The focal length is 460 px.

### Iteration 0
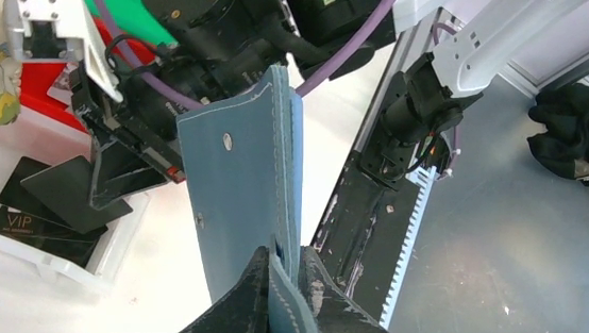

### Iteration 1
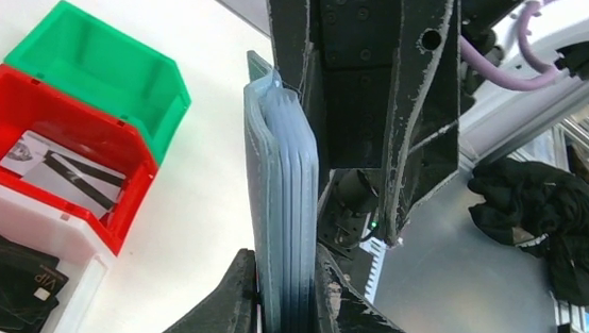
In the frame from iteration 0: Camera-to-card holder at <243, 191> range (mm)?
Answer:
~156 millimeters
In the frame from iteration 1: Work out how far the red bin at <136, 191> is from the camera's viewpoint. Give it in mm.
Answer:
~486 millimeters
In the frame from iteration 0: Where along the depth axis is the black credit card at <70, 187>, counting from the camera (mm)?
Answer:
~387 millimeters
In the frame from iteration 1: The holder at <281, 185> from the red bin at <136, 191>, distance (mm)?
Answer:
~418 millimeters
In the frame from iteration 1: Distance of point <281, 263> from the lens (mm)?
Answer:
~105 millimeters
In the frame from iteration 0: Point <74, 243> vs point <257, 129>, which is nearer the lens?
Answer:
Point <257, 129>
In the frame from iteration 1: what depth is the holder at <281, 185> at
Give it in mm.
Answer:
~103 millimeters
